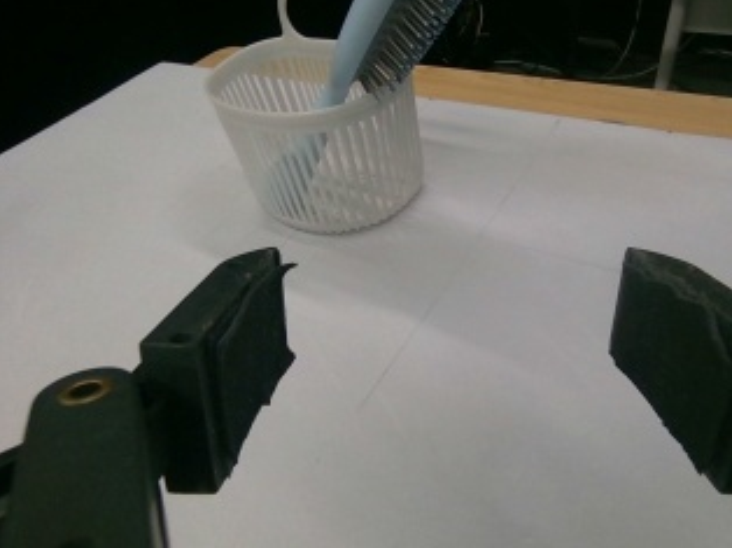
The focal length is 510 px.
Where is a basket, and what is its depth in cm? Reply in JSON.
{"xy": [332, 159], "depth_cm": 29.0}
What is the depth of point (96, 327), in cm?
31.2
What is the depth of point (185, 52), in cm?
130.5
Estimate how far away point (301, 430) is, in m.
0.241
